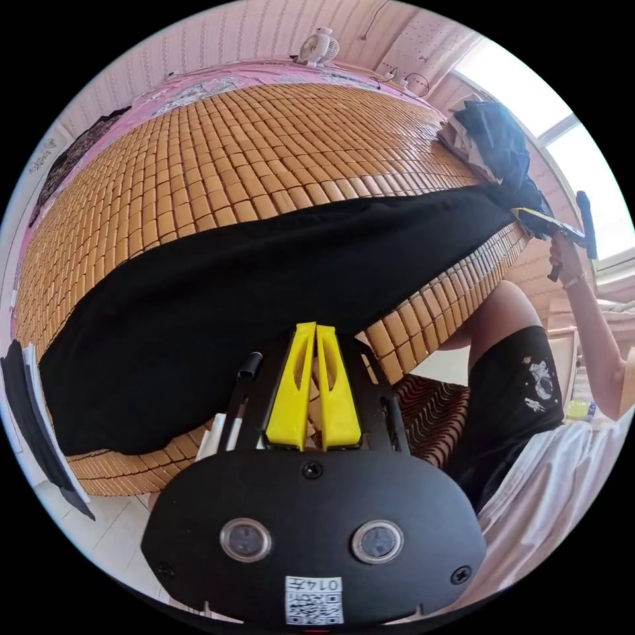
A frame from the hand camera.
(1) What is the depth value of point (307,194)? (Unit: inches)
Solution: 7.9 inches.
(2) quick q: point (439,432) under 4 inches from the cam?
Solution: No.
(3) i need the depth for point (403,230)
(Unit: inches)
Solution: 8.4 inches.
